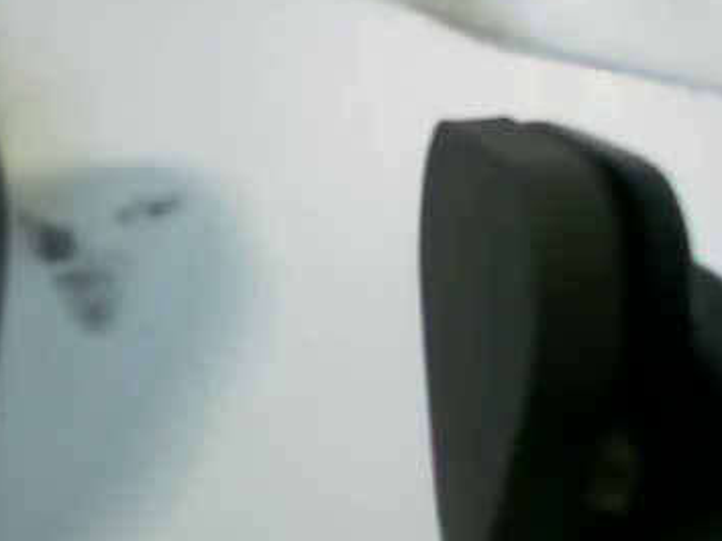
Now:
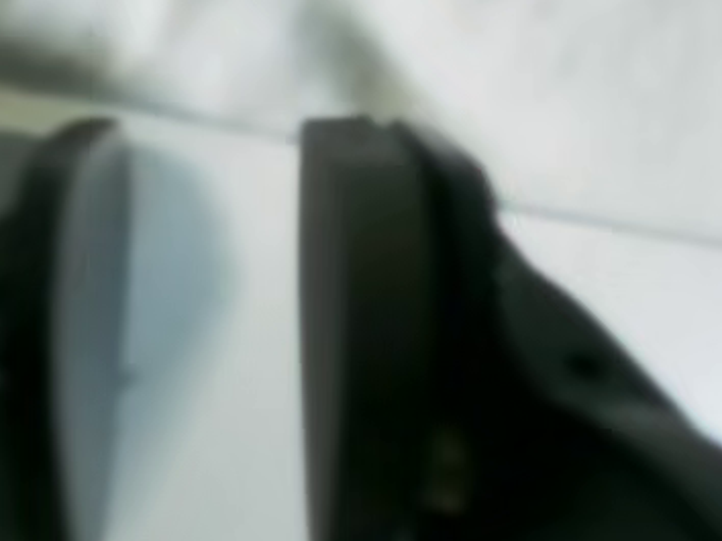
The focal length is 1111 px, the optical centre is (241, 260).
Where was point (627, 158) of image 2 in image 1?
[657, 4]
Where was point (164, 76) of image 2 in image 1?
out of view
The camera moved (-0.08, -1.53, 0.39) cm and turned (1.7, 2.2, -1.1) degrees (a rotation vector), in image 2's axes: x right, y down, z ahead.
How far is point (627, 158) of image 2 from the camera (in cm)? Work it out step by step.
Same point in image 1: (657, 4)
Lens distortion: small
Corrected for the turn = (657, 4) rotated by (-1.7, -2.2, 1.1) degrees = (611, 49)
Shift in y = 49 - 158 = -109 px
Pixels from centre = 49 - 260 = -211 px
Depth = (focal length * move down - pixels from centre * move ahead) / shift = (1111 * (-1.53) - (-211) * 0.39) / (-109) = (-1699.83 - (-82.29)) / (-109) = -1617.54 / (-109) = 14.8 cm
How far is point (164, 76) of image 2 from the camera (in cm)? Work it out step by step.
Same point in image 1: out of view, so can't triangulate
Depth ~ 11.8 cm
